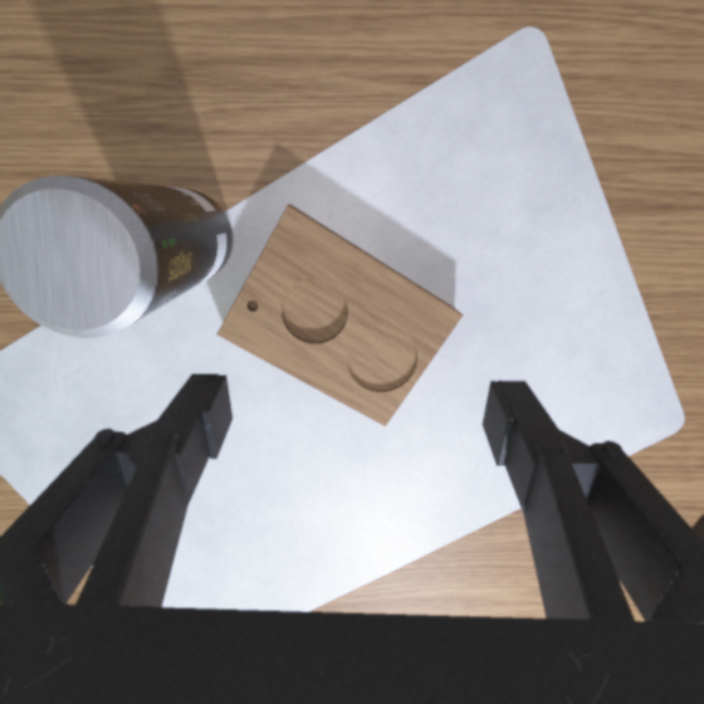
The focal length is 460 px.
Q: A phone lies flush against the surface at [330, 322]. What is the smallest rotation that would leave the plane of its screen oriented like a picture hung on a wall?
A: Roughly 90°
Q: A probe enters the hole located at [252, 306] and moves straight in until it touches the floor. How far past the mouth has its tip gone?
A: Roughly 0.4 inches
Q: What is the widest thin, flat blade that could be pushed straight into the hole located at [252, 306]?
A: Roughly 0.3 inches
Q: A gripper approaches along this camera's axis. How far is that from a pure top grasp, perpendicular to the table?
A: Roughly 18°
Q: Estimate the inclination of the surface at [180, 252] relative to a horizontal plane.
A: Roughly 90°
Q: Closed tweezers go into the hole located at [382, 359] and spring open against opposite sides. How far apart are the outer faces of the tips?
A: Roughly 1.7 inches
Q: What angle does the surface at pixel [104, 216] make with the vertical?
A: Roughly 89°
